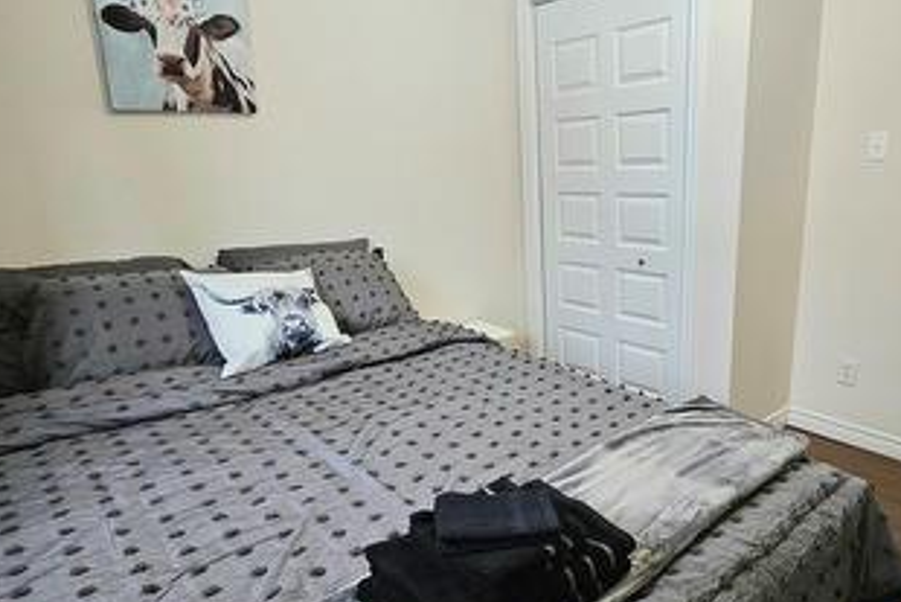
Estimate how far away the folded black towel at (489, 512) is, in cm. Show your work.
Opposite edges: (431, 516), (556, 508)
Physical size ~ 18.4 cm
Size in pixels = sqrt((556 - 431)**2 + (516 - 508)**2) = 125 px
Focal length ~ 610 px
Distance from the camera = focal length * physical size / size in pixels = 610 * 18.4 / 125 = 89.8 cm
